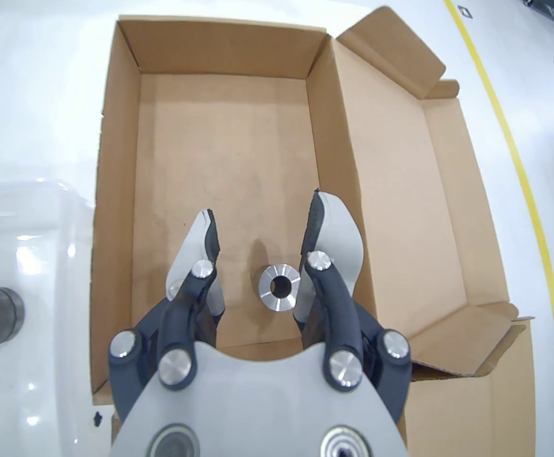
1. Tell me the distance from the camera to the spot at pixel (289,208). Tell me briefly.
25.5 centimeters.
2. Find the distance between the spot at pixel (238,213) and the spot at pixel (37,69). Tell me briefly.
I get 29.7 centimeters.
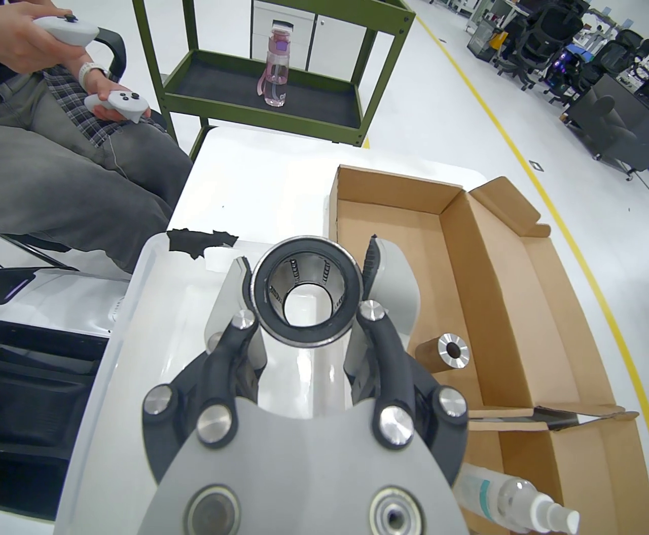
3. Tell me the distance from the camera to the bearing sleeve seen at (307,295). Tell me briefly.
32.8 centimeters.
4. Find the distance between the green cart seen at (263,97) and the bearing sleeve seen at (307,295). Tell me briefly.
I get 85.4 centimeters.
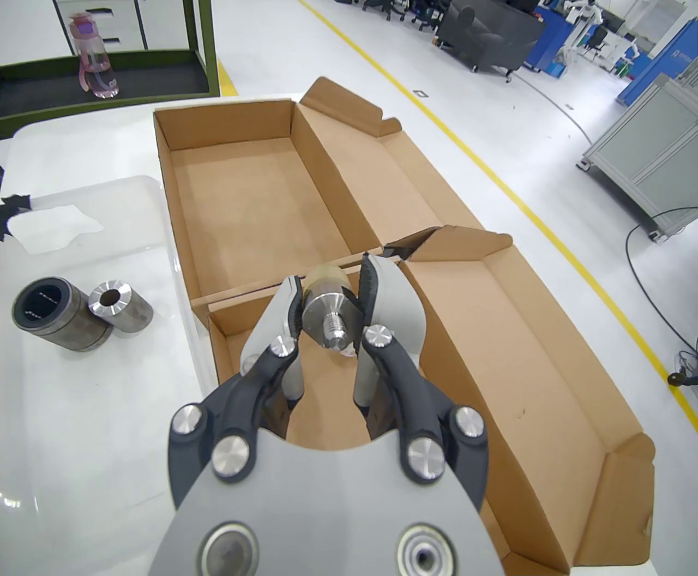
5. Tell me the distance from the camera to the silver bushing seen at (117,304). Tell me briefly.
23.9 centimeters.
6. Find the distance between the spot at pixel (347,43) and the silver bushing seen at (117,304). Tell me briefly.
I get 309.8 centimeters.
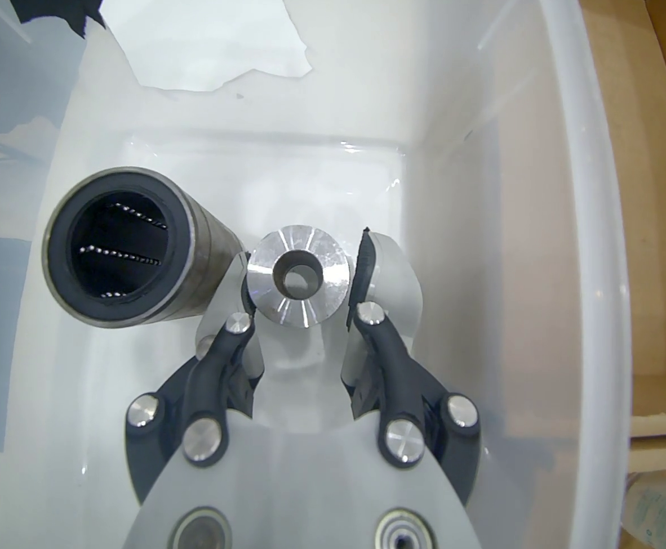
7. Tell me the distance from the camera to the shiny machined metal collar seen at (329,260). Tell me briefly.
10.2 centimeters.
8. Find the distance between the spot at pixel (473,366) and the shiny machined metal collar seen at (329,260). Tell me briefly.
I get 6.2 centimeters.
